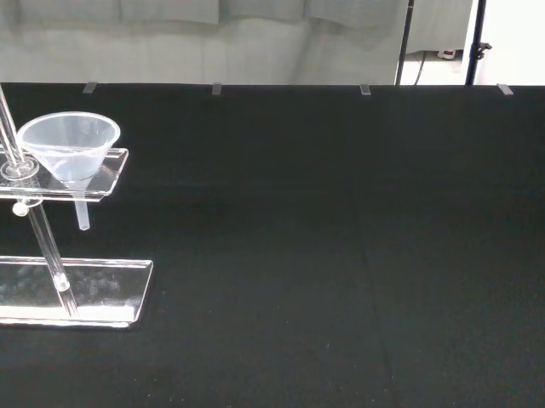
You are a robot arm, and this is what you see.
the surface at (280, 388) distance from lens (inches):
21.4
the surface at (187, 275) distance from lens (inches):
26.0
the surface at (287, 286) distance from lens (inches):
25.5
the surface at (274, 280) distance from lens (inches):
25.8
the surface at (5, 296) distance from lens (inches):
24.8
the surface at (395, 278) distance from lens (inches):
26.2
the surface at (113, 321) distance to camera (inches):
23.7
